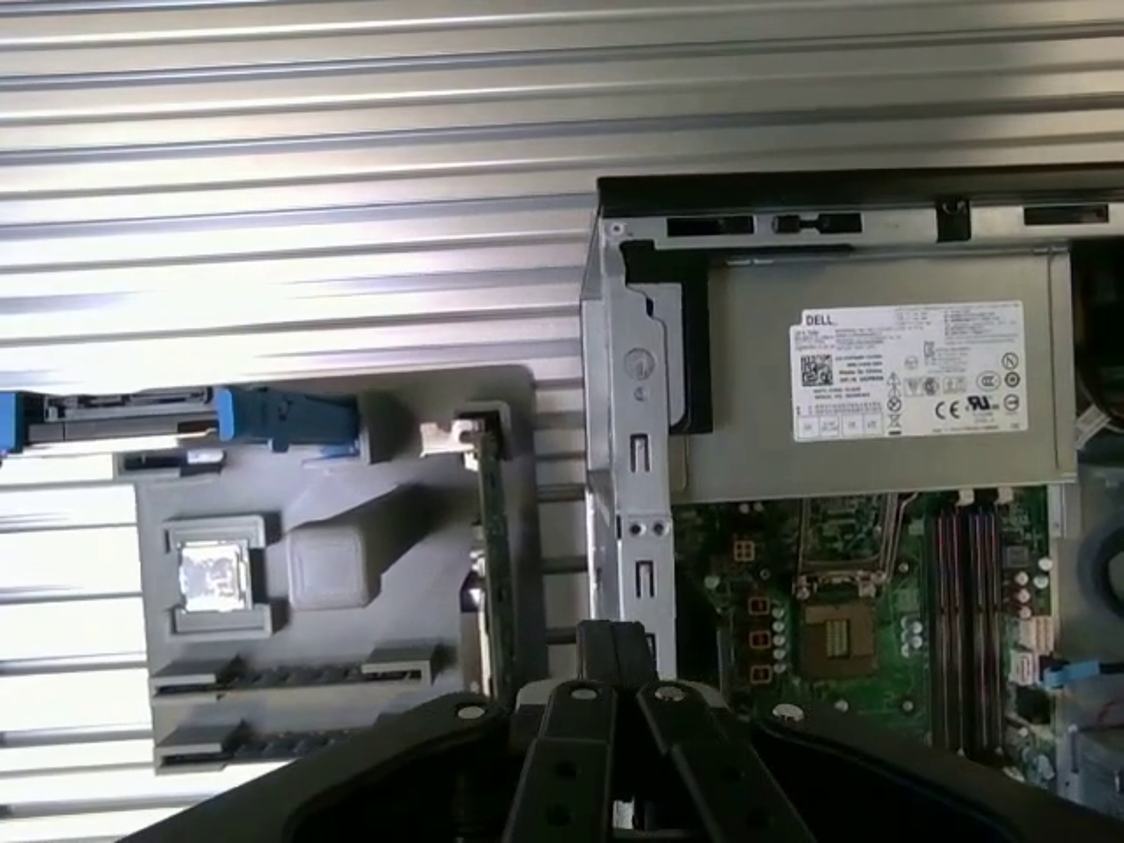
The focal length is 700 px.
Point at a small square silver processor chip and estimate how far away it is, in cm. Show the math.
Position in the image: (213, 566)
Edge pixels: (215, 541), (215, 610)
Span in the image = 610 - 541 = 69 px
Physical span ~ 3.6 cm
Distance = focal length * physical span / span in the image = 700 * 3.6 / 69 = 36.5 cm
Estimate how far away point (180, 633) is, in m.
0.364
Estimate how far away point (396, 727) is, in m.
0.101
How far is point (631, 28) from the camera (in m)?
0.376
